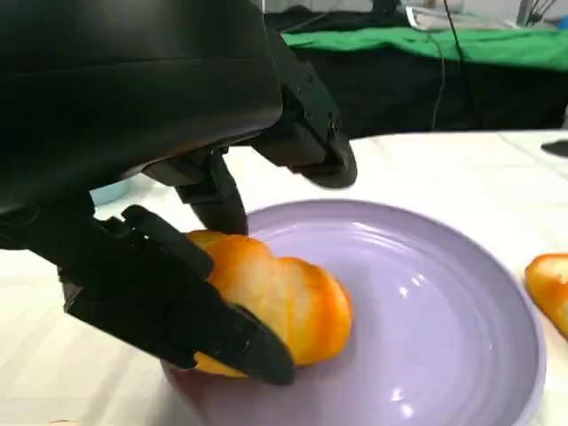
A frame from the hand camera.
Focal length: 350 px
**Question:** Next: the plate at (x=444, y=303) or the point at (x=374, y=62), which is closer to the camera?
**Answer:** plate at (x=444, y=303)

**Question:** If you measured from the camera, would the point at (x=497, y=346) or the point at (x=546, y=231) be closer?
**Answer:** point at (x=497, y=346)

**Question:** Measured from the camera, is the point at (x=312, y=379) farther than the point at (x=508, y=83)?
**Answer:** No.

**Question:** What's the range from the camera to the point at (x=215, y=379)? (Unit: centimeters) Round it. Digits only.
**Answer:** 17

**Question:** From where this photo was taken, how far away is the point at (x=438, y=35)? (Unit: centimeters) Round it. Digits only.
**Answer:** 72

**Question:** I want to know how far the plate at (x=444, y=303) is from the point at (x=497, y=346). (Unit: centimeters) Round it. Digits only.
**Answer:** 4

